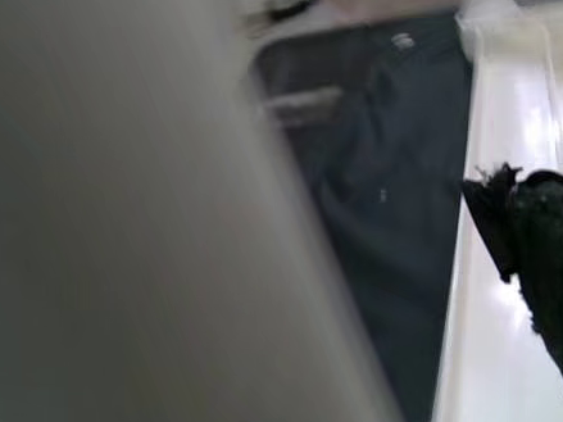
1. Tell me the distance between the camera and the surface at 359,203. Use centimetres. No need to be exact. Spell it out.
thirty-five centimetres
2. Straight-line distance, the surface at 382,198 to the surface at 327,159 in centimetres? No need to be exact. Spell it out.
eight centimetres
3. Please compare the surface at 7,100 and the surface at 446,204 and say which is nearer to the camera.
the surface at 7,100
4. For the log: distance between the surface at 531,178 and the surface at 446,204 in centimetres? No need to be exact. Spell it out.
twenty-three centimetres
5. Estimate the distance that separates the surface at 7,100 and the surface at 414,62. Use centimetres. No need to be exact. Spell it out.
forty-eight centimetres
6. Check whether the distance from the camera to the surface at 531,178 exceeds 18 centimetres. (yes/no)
no
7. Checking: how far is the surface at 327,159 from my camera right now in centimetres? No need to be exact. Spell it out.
forty centimetres
